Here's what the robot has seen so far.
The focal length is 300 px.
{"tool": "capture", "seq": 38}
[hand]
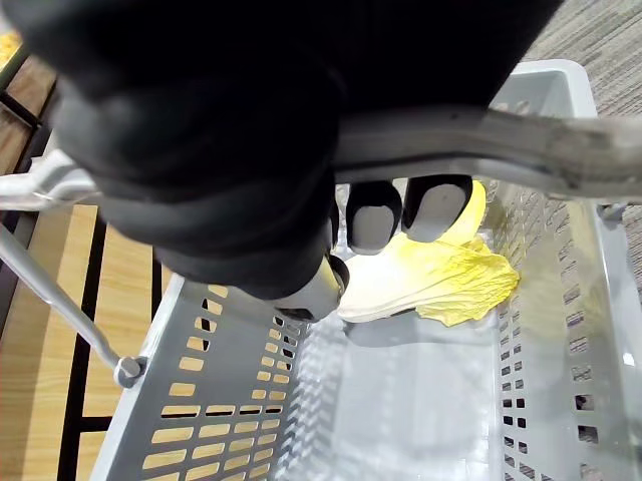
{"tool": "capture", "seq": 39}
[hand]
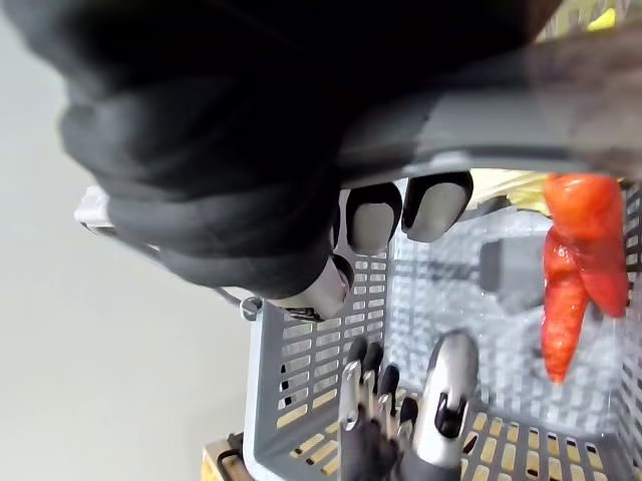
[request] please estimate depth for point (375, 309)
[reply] 38.9 cm
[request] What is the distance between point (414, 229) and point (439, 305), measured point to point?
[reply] 28.4 cm
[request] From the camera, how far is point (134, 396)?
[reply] 65.0 cm
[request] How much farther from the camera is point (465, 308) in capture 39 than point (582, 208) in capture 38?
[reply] 19.5 cm
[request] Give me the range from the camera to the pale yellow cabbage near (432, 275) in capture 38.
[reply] 26.5 cm
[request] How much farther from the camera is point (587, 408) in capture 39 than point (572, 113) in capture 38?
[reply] 10.5 cm
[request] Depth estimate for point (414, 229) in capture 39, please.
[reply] 10.9 cm
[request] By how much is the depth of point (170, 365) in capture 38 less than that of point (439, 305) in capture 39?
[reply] 15.7 cm
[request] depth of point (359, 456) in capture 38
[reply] 28.3 cm
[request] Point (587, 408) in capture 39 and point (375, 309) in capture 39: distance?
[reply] 21.7 cm
